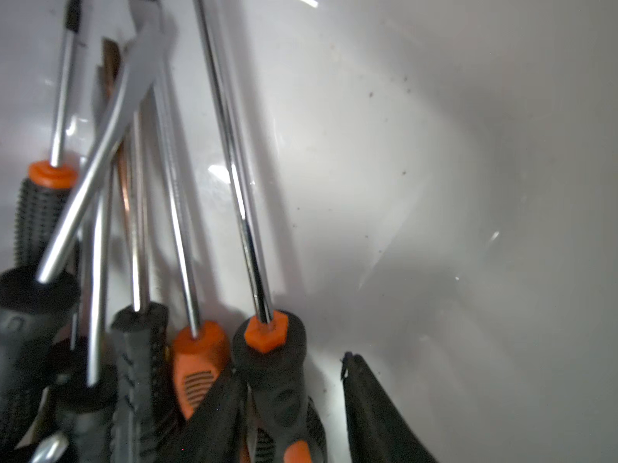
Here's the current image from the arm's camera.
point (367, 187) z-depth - 0.089 m
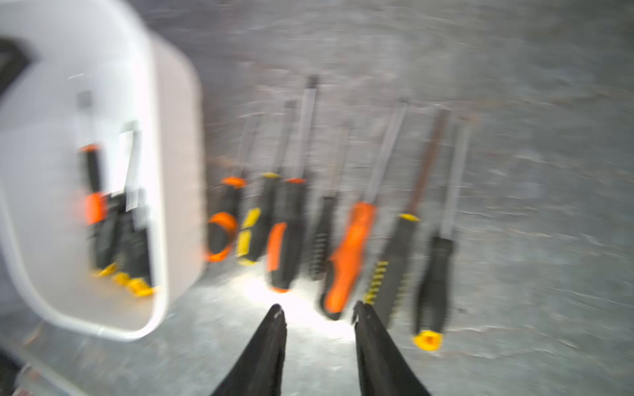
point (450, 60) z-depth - 0.204 m
